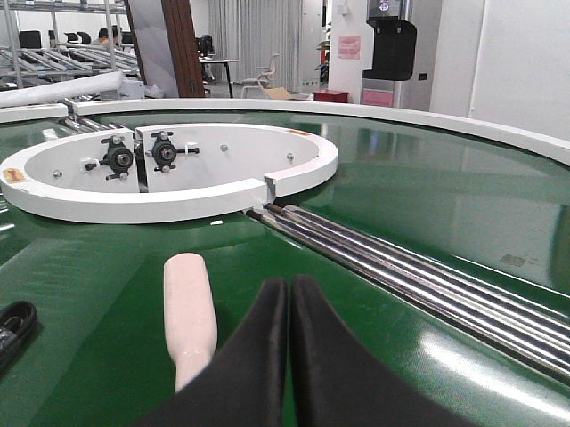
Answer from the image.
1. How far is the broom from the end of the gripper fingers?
Around 0.231 m, I'd say.
